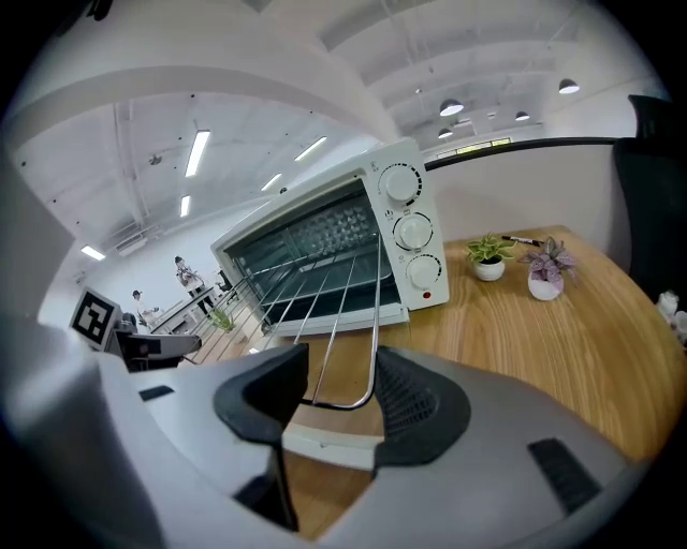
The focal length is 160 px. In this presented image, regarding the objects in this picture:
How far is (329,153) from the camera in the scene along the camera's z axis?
169.49 inches

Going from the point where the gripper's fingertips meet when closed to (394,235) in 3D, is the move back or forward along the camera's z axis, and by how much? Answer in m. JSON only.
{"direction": "forward", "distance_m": 0.104}

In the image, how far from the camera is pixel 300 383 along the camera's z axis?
0.262 ft

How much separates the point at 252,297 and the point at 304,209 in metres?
0.24

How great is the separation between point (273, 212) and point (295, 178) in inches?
233.69

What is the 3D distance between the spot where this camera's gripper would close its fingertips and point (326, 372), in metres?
0.17

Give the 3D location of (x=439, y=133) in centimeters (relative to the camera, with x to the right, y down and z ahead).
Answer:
(305.0, -425.1, 377.1)

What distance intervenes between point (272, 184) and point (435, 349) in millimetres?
6054

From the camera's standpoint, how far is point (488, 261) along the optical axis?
0.794 feet

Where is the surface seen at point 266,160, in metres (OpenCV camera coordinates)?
(-2.132, -2.986, 3.762)

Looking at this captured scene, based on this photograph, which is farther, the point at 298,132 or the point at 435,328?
the point at 298,132

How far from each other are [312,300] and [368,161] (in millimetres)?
276

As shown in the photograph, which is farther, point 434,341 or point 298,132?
point 298,132

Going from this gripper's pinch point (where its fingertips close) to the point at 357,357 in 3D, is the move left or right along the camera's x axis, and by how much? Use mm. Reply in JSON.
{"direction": "right", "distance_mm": 31}

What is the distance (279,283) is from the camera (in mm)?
440

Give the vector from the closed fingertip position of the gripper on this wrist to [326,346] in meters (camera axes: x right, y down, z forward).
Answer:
(-0.024, 0.096, 0.177)

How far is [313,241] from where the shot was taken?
515 millimetres

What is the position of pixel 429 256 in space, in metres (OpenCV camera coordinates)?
(0.122, -0.015, 0.211)

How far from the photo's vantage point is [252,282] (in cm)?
35.3

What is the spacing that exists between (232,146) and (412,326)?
4490 mm

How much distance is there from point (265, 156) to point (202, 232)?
287.6 cm

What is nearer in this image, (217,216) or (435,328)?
(435,328)

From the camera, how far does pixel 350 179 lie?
0.20 metres

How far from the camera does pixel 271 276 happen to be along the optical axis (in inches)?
16.48

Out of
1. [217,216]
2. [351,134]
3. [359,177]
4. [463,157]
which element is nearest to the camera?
[359,177]

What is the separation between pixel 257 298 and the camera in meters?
0.35

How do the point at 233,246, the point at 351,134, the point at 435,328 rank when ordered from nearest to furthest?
the point at 435,328, the point at 233,246, the point at 351,134
